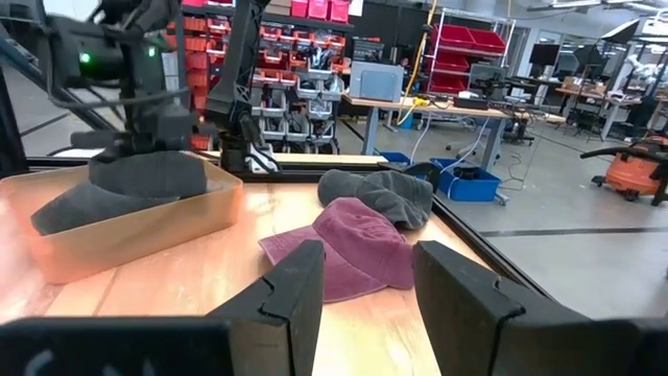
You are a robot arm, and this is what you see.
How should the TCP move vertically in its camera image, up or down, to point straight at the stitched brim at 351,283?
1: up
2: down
2
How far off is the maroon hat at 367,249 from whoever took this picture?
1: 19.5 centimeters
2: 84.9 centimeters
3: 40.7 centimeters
3
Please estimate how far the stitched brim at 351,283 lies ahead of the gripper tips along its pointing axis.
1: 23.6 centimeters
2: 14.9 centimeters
1
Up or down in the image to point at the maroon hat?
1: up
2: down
2
